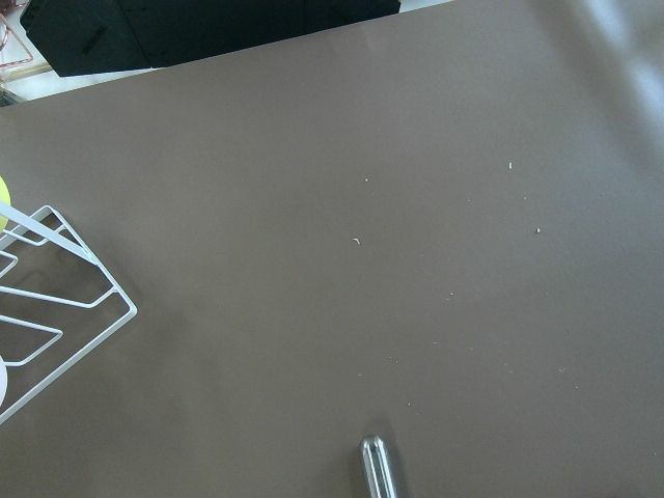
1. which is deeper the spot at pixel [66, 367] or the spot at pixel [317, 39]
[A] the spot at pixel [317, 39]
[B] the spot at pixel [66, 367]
[A]
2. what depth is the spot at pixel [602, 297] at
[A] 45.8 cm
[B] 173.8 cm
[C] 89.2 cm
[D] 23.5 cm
[A]
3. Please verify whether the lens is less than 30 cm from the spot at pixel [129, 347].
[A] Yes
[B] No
[B]
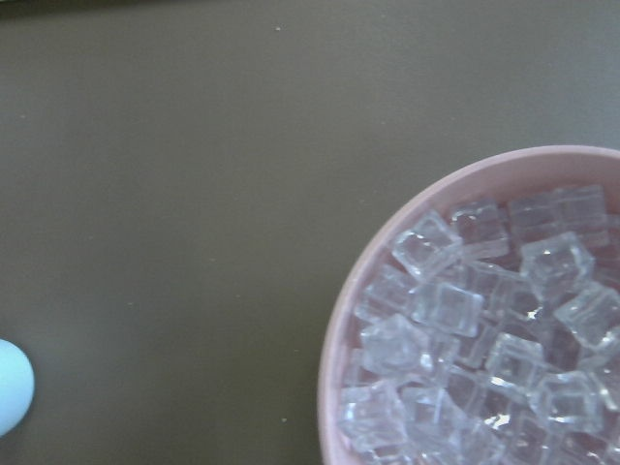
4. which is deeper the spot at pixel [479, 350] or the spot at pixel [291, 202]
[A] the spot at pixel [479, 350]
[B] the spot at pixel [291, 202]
[B]
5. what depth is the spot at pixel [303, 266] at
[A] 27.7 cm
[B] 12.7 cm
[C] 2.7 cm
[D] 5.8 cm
[A]
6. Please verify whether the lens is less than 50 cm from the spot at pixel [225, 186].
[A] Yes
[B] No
[A]
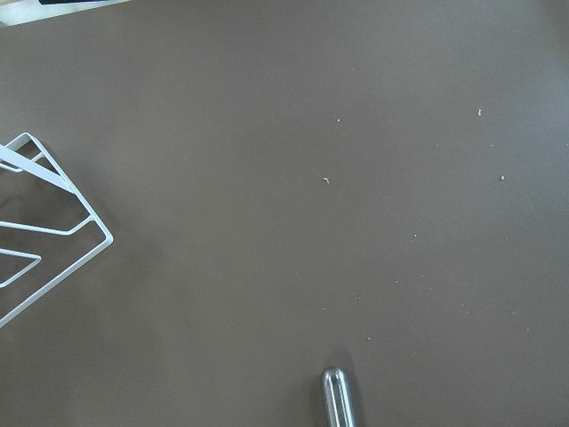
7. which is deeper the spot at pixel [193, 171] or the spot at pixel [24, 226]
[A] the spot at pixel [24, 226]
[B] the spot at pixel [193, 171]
[B]
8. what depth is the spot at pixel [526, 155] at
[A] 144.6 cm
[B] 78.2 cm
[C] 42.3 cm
[C]
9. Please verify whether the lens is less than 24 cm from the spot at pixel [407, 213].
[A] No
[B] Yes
[A]
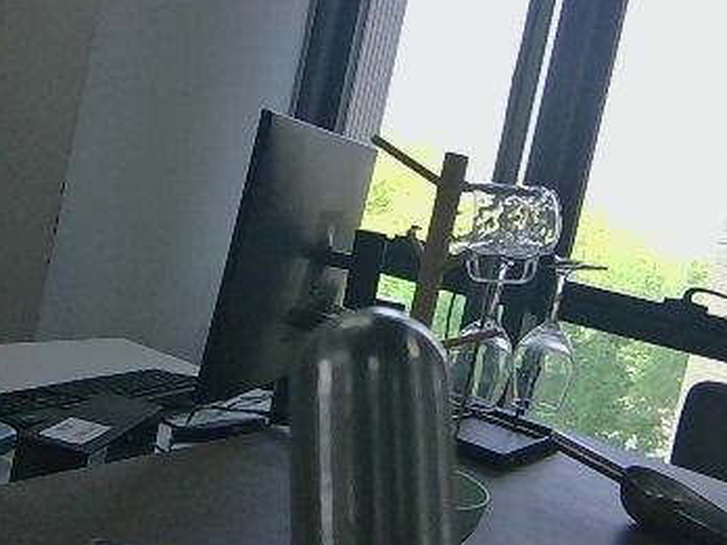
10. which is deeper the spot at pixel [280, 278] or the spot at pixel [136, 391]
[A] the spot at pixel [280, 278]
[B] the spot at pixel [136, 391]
[B]
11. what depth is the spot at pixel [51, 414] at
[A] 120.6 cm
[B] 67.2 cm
[A]
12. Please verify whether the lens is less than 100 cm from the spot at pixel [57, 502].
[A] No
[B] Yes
[B]
